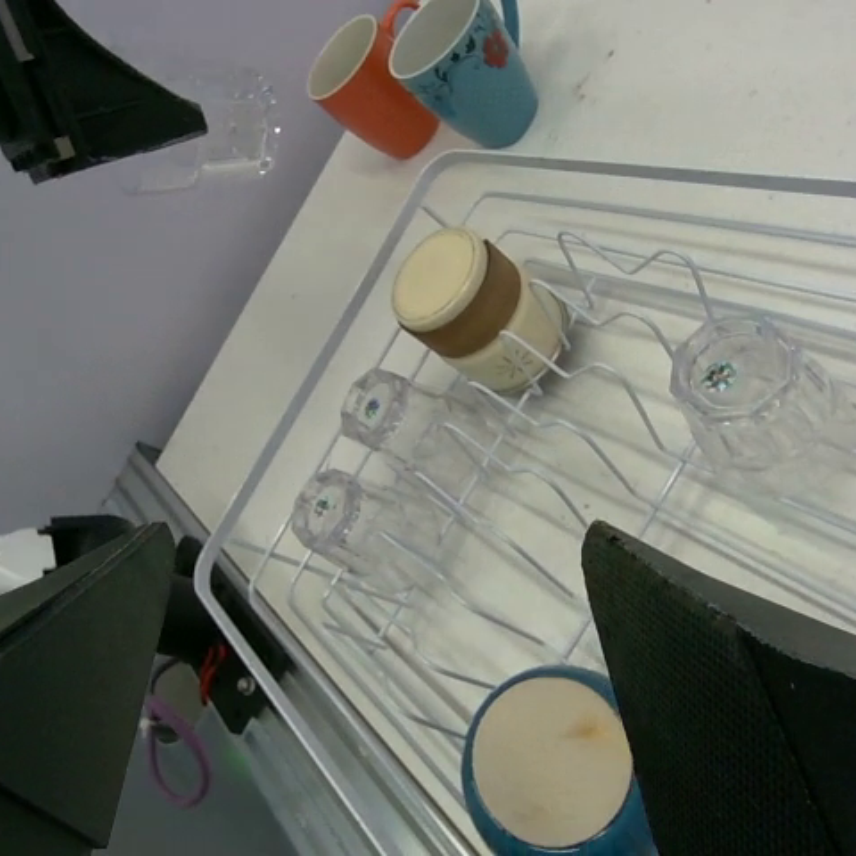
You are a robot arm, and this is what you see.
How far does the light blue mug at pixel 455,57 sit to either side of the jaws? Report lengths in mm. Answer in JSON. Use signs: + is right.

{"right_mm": 53}

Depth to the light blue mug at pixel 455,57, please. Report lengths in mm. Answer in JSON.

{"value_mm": 481}

